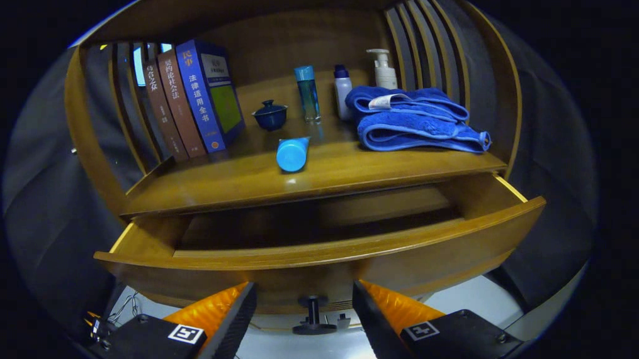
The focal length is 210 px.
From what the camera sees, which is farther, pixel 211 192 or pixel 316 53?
pixel 316 53

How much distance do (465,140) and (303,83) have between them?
0.985 ft

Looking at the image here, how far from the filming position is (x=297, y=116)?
1.589 ft

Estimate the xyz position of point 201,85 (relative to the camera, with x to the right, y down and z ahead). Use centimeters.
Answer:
(-19.2, -19.1, 27.5)

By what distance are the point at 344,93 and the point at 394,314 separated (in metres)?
0.399

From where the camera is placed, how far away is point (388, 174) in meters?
0.189

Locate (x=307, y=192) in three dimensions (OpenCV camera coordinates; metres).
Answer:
(-0.011, 0.013, 0.182)

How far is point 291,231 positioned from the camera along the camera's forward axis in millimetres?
290

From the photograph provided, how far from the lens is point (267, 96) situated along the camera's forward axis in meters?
0.454

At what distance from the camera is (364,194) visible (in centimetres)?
34.2

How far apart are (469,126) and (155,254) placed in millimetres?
535

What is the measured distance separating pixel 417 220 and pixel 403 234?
40 millimetres

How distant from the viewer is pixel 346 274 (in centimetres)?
12.3

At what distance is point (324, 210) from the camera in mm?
322

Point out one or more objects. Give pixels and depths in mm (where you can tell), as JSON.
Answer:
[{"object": "books", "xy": [192, 102], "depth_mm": 288}, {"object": "pump bottle", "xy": [383, 69], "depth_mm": 355}, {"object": "tall clear bottle", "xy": [308, 93]}, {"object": "countertop", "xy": [349, 175], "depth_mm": 197}, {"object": "drawer", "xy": [324, 256]}, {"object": "blue bottle", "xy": [292, 154], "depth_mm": 207}]

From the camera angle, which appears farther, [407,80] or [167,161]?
[407,80]

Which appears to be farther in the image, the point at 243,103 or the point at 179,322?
the point at 243,103

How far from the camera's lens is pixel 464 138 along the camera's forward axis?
0.686 feet
